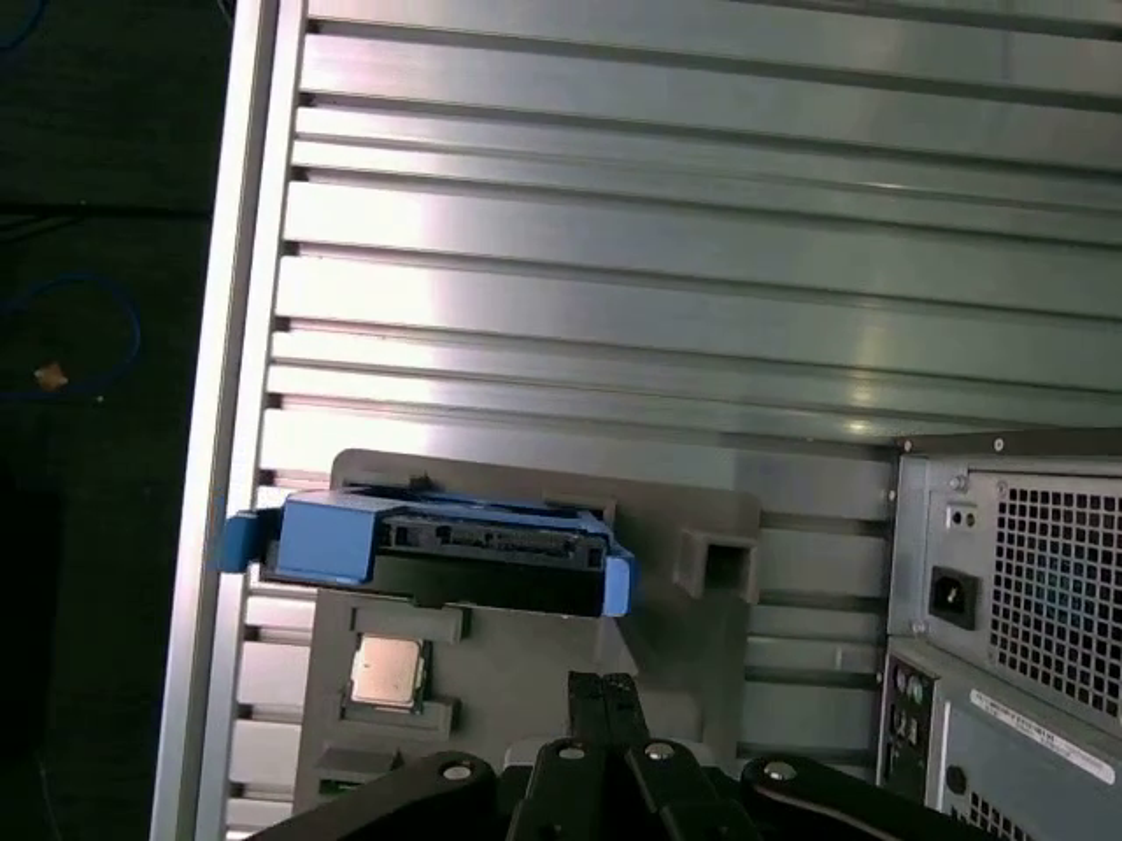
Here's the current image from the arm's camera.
With focus locked on the small square chip seen at [388, 668], does the disk sit behind the focus or in front of the focus?
in front of the focus
To drag the small square chip seen at [388, 668] toward the centre of the photo, which way should it be pulled, left or right?
right
